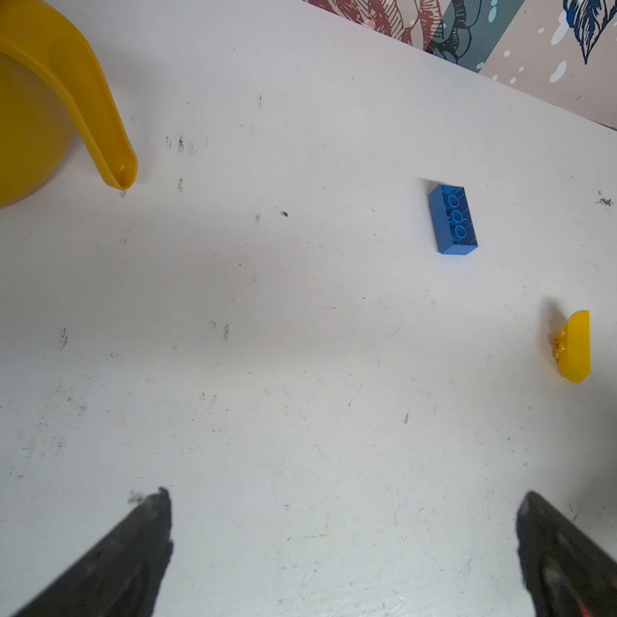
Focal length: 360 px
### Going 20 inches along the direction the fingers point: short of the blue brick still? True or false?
false

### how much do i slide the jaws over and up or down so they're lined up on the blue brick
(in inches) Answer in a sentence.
To point right at the blue brick, I need to shift 4.1 inches right and 0.7 inches up.

